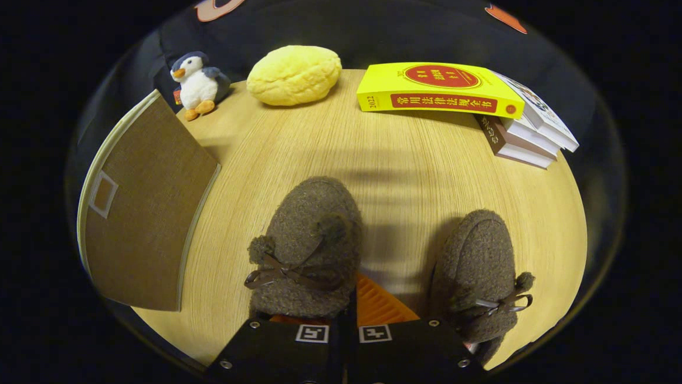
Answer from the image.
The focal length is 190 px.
**Question:** Can you tell how far pixel (328, 286) is from the camera? A rough figure will do.
**Answer:** 10 cm

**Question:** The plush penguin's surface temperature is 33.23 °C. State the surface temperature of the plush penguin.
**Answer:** The plush penguin's surface temperature is 33.23 °C.

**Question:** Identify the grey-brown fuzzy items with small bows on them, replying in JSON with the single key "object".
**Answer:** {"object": "slippers"}

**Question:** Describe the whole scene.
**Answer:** A wrist or gripper camera looks down at a light wood-grain surface, with black gripper parts bearing square markers at the bottom edge. A pair of fuzzy grey-brown shoes with bows sits near the gripper, and a brown panel-like object stands on the left. Along the far side are a plush penguin, a soft yellow plush object and a few books.

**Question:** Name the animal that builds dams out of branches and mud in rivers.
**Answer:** The beaver builds dams out of branches and mud.

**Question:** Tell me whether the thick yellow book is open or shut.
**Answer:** The thick yellow book is shut.

**Question:** Camera-wise, pixel (282, 97) or pixel (385, 243), which is closer?
**Answer:** pixel (385, 243)

**Question:** Find out if the table at (387, 155) is farther than 40 cm from the camera
**Answer:** no

